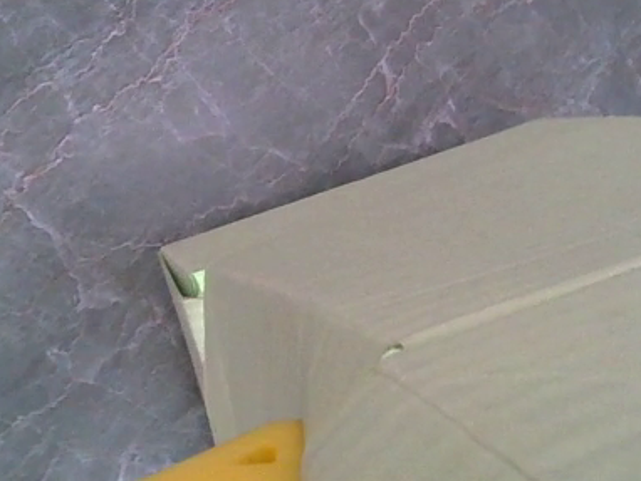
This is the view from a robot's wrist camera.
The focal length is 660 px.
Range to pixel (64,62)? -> 20.9 cm
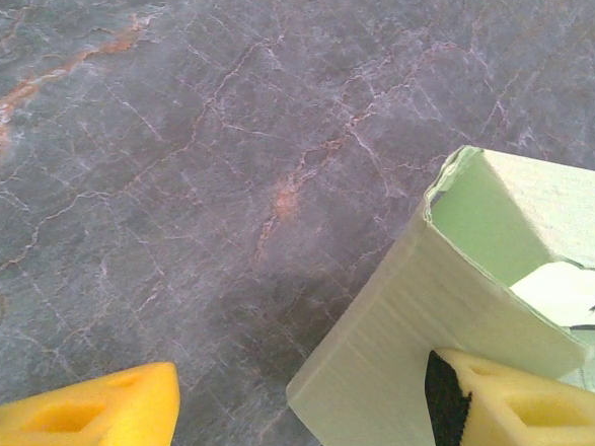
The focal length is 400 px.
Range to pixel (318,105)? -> 21.1 cm
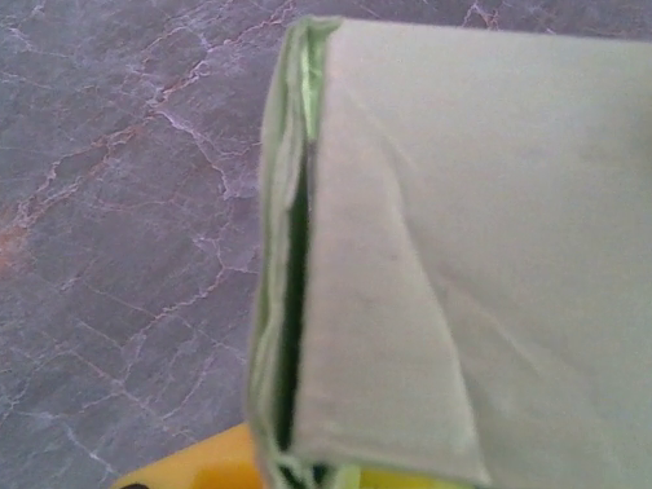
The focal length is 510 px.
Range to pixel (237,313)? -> 13.5 cm
